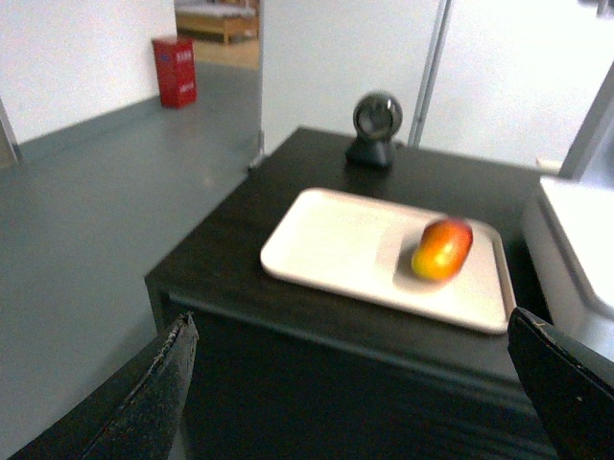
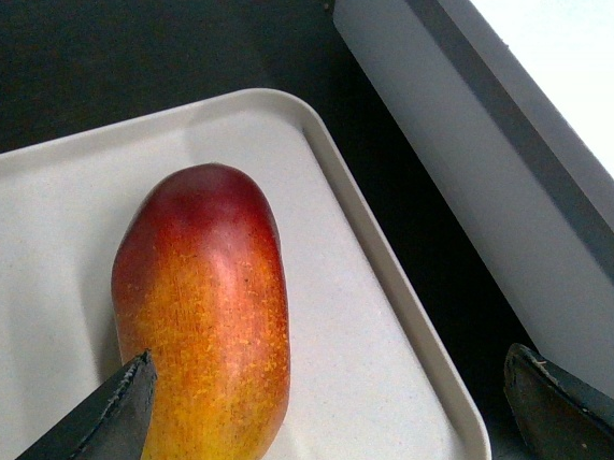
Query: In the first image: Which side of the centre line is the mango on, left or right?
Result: right
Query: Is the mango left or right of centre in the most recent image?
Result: left
